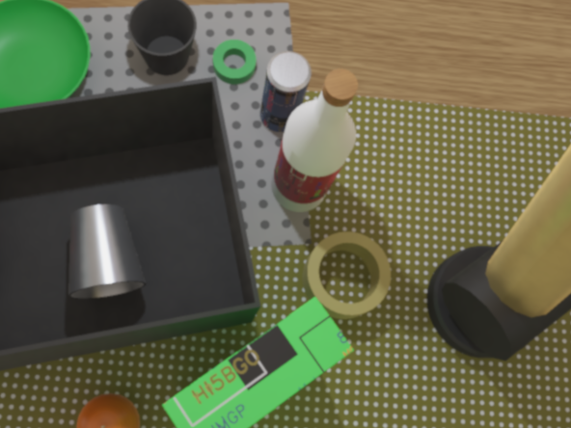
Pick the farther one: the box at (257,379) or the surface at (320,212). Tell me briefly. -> The surface at (320,212), it's more distant.
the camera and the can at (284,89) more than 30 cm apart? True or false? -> True
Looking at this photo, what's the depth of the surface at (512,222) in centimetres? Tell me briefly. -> It's 89.3 cm away.
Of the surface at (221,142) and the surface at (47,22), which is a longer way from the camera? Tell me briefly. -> The surface at (47,22).
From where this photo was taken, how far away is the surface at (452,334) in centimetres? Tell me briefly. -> About 80.8 cm from the camera.
